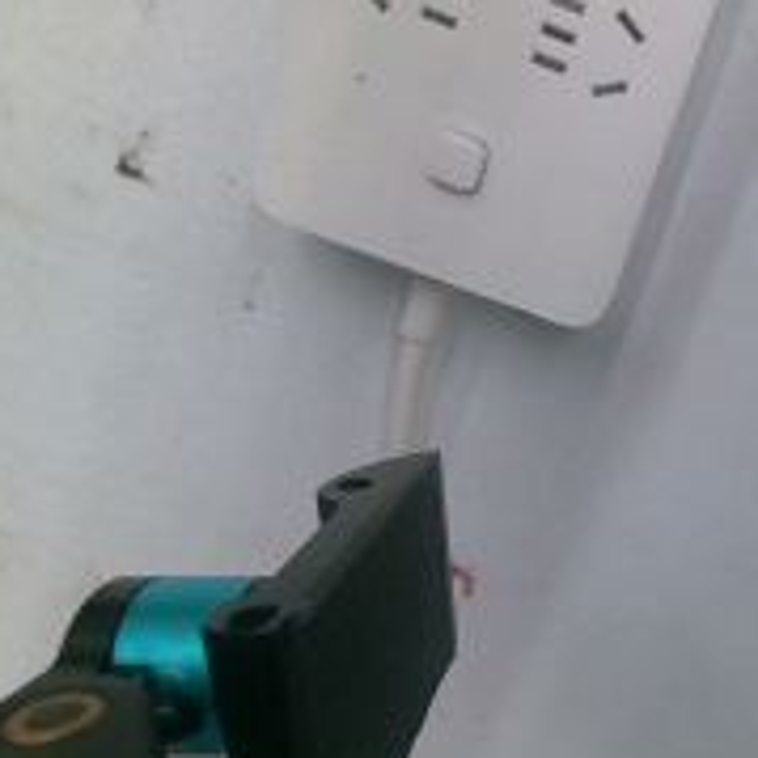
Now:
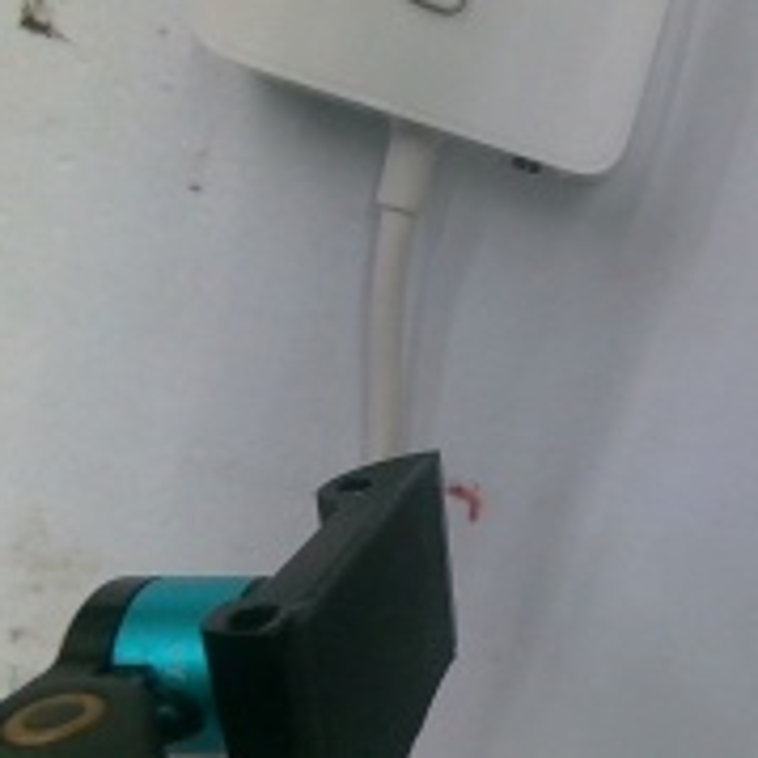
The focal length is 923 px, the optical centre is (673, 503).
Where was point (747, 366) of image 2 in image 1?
[714, 480]
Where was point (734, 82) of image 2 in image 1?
[714, 240]
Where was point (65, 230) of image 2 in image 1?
[138, 335]
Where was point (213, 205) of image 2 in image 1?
[262, 320]
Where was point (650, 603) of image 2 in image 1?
[619, 679]
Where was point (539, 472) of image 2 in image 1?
[527, 559]
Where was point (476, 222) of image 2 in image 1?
[484, 346]
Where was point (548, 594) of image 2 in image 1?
[529, 665]
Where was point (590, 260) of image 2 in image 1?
[581, 382]
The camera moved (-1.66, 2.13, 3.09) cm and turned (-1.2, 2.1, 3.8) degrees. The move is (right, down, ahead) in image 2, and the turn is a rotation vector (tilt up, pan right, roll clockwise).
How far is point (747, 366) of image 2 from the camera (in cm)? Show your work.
Same point in image 1: (714, 480)
Lens distortion: small
Without the rotation = (714, 480) rotated by (1.2, -2.1, -3.8) degrees = (678, 459)
Parallax in y = 459 − 366 = 93 px
Pixels from centre = 459 − 503 = -44 px
Depth = (focal length × move down − pixels from centre × move ahead) / parallax = (923 × 2.13 − (-44) × 3.09) / 93 = (1965.99 − (-135.96)) / 93 = 2101.95 / 93 = 22.6 cm
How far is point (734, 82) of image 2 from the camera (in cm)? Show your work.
Same point in image 1: (714, 240)
Lens distortion: small
Without the rotation = (714, 240) rotated by (1.2, -2.1, -3.8) degrees = (662, 218)
Parallax in y = 218 − 82 = 136 px
Pixels from centre = 218 − 503 = -285 px
Depth = (focal length × move down − pixels from centre × move ahead) / parallax = (923 × 2.13 − (-285) × 3.09) / 136 = (1965.99 − (-880.65)) / 136 = 2846.64 / 136 = 20.9 cm
